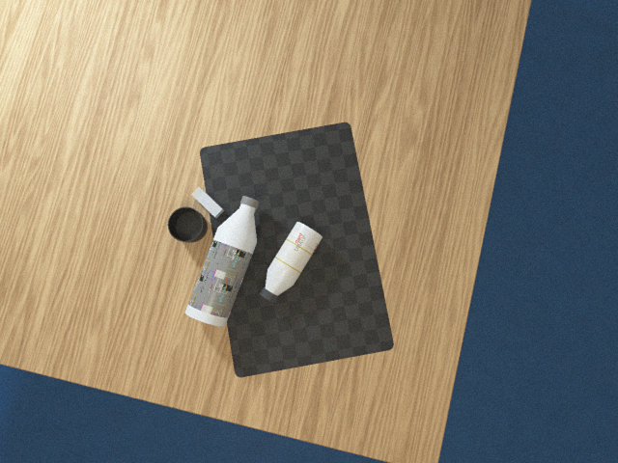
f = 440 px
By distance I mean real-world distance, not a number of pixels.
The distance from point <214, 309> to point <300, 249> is 0.17 m.
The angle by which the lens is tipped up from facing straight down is 6 deg.
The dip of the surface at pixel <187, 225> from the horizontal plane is 0 deg.
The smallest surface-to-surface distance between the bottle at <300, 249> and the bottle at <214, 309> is 0.03 m.
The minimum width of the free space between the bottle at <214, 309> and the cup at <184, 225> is 0.02 m.
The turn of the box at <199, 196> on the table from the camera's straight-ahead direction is 44 deg.
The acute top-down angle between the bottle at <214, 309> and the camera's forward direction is 23 deg.
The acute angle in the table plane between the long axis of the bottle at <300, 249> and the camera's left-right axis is 59 deg.
